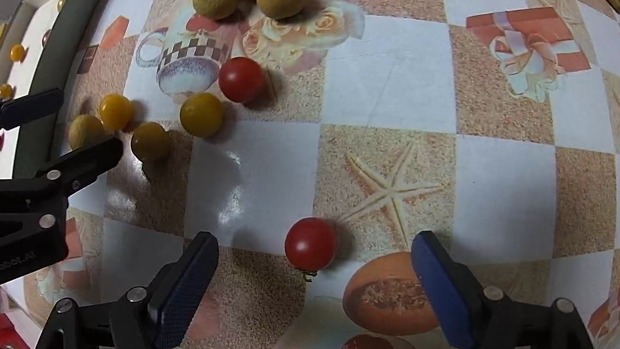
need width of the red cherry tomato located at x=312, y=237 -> 0.8 inches
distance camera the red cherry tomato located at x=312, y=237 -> 4.2 inches
